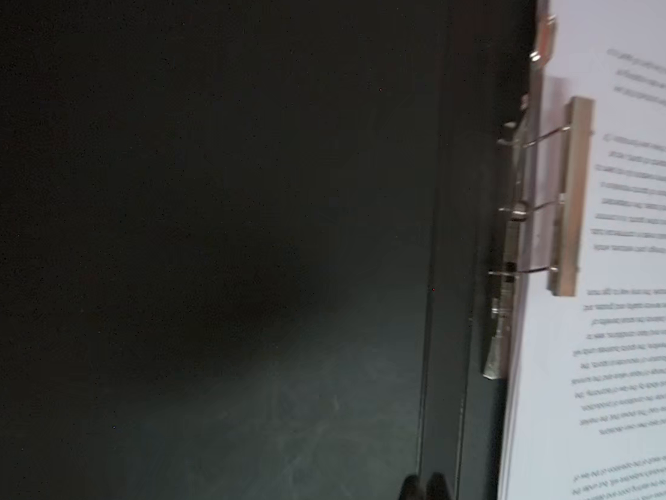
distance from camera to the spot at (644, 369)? Close to 16.9 centimeters.
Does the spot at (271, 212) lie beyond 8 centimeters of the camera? Yes
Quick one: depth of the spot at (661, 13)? Somewhere near 15.6 centimeters.
